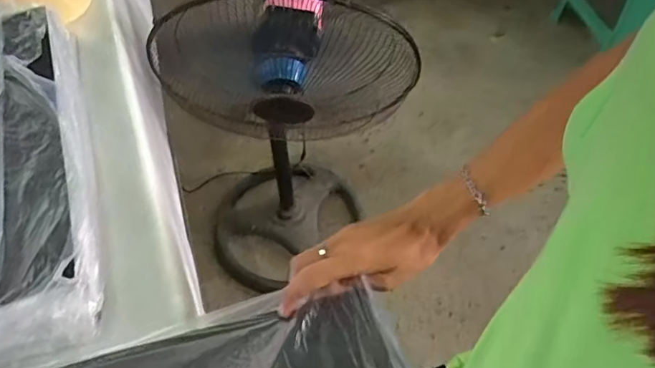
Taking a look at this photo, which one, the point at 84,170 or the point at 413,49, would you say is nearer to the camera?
the point at 84,170

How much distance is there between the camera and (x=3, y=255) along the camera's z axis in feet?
1.386

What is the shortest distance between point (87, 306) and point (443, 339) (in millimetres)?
1082

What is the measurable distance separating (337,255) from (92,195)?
0.740 ft

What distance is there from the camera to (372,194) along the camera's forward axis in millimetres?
1660

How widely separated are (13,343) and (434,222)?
33.5 cm

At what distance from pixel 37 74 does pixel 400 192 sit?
4.137ft

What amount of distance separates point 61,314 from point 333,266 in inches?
8.11

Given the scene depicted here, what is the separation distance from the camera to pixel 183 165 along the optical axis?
1.575 meters

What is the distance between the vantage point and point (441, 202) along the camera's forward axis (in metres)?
0.468

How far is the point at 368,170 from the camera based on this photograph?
5.453 feet

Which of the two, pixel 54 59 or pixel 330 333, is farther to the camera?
pixel 54 59

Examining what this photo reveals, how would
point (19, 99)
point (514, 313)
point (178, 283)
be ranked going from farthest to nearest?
1. point (19, 99)
2. point (178, 283)
3. point (514, 313)

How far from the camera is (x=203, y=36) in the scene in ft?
3.209

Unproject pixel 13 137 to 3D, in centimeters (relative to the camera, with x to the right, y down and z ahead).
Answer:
(-29.8, -4.5, 50.6)

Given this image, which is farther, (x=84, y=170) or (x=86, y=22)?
(x=86, y=22)

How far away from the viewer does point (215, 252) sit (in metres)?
1.470

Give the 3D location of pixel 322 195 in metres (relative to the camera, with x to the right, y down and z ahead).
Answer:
(-0.013, 0.029, 1.454)

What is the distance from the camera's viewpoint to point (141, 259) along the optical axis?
474 mm

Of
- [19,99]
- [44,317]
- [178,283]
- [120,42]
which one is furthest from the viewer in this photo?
[120,42]

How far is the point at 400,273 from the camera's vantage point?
0.451 meters

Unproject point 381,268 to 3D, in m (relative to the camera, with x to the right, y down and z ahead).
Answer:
(0.044, 0.067, 0.440)

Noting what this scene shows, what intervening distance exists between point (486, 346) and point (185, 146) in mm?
1349
